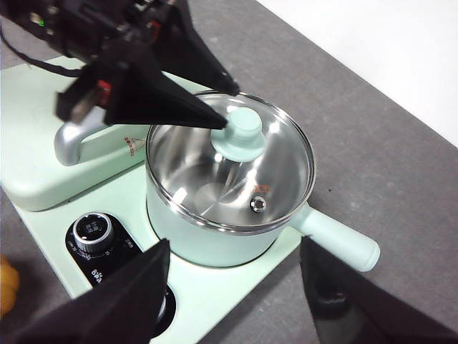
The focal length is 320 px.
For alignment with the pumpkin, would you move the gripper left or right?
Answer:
left
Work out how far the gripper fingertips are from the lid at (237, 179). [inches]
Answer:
7.9 inches
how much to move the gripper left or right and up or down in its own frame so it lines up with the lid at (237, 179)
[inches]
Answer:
right by 0.1 inches / down by 2.1 inches
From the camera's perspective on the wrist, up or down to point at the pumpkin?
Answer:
down
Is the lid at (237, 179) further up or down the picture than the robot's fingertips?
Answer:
up
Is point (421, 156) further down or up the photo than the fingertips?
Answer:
up
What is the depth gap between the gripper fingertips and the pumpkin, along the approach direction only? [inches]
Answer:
5.4 inches
